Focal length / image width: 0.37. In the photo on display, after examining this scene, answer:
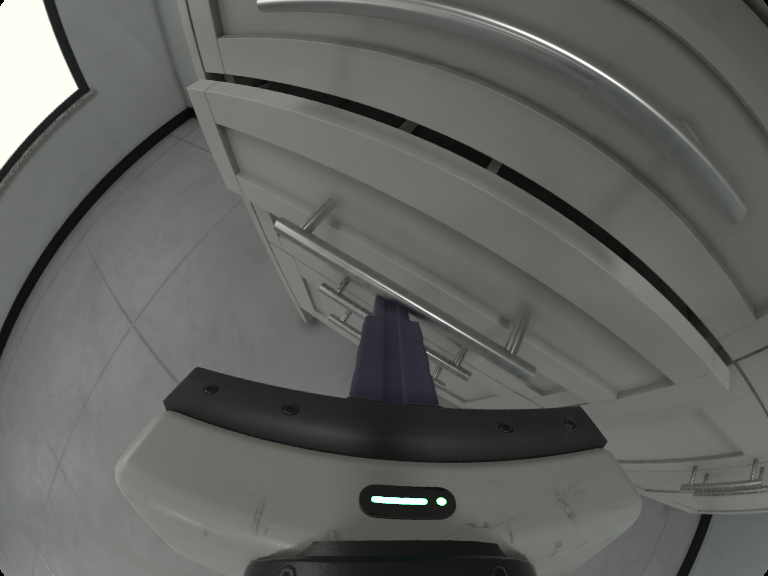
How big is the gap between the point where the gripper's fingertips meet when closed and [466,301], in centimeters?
6.2

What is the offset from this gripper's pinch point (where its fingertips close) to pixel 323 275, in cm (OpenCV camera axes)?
(-9.3, -3.4, 21.2)

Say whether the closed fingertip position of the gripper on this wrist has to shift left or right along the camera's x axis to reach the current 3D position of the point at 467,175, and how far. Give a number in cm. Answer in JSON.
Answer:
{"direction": "right", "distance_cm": 3.7}

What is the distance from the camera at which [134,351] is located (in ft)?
2.394

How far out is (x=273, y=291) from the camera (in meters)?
0.876

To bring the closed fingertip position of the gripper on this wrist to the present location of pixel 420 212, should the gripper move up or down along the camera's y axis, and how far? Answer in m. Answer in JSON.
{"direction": "up", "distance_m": 0.063}

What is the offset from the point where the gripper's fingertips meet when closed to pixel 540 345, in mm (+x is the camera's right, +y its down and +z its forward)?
(123, 31, -2)

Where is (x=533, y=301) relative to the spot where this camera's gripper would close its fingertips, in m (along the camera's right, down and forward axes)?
(0.098, -0.006, -0.030)

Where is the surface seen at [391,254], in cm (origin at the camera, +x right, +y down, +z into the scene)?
(0.6, -2.7, 23.1)

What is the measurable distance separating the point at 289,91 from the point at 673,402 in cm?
46.9

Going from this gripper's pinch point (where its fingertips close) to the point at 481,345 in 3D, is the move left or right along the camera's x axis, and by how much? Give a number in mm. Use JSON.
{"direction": "right", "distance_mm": 54}

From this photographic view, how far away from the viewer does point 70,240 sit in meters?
0.891

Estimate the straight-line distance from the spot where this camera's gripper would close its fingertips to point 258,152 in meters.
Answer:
0.178

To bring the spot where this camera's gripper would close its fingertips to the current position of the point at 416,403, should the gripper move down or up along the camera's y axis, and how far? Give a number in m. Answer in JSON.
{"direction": "down", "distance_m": 0.024}

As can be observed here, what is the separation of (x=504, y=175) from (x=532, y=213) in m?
0.206

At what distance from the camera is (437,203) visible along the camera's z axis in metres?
0.151

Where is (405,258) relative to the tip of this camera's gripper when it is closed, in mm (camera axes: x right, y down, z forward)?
(14, -39, 21)

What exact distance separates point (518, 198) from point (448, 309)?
12.8 centimetres

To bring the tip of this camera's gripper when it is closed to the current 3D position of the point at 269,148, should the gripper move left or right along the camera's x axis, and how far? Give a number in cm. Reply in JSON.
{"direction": "left", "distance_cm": 9.8}

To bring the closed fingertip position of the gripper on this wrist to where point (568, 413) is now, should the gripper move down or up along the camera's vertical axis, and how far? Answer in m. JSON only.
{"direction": "down", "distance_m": 0.025}
